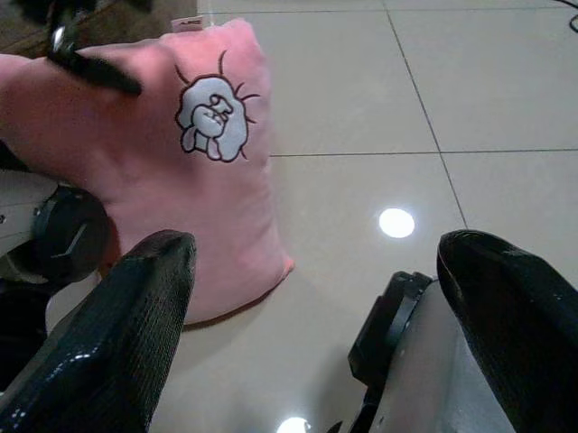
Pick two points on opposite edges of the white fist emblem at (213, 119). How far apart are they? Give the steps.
Actual span: about 7.4 cm
Endpoints: (205, 153), (225, 77)
Apparent span = sqrt((225 - 205)^2 + (153 - 77)^2) = 79 px
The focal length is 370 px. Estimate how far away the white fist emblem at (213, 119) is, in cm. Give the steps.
Depth = focal length * actual span / apparent span = 370 * 7.4 / 79 = 34.7 cm
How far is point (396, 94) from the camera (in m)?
0.825
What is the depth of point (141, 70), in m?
0.303
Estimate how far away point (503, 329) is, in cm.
7.2
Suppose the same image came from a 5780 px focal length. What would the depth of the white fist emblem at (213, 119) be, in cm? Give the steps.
Depth = focal length * actual span / apparent span = 5780 * 7.4 / 79 = 541.4 cm
